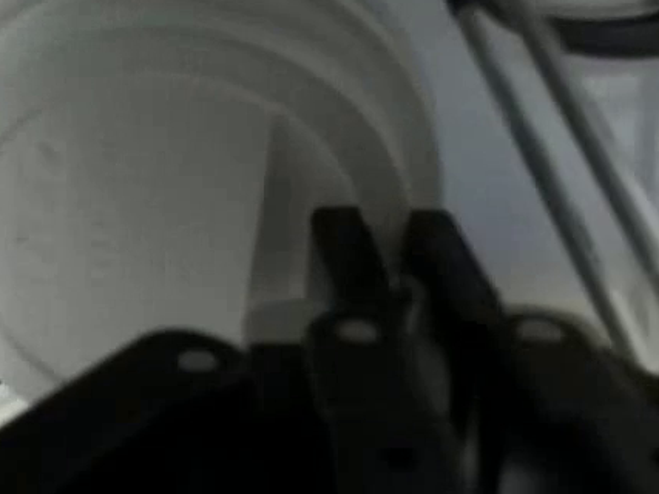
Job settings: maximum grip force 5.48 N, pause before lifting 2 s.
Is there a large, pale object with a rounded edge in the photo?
Yes, a large, pale object with a rounded edge is on the left.
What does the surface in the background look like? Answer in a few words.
A smooth, pale grey surface
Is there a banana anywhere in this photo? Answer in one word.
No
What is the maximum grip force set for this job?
The maximum grip force is set to 5.48 N.
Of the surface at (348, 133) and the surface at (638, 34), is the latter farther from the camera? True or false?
True.
